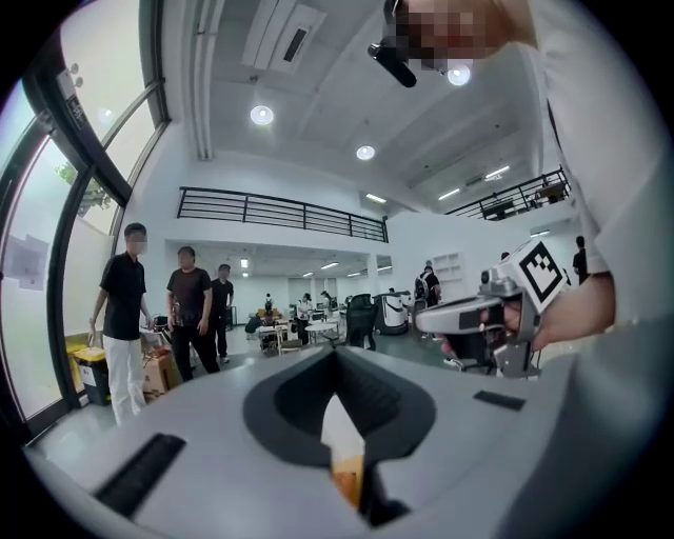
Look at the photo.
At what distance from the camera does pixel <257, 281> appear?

7.148 m.

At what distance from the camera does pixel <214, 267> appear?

5.839 m.

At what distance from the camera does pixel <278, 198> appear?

3.674 m.

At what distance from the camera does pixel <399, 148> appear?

4.746 m.

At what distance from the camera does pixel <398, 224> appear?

4.975 m.

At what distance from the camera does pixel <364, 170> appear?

5.419 m.

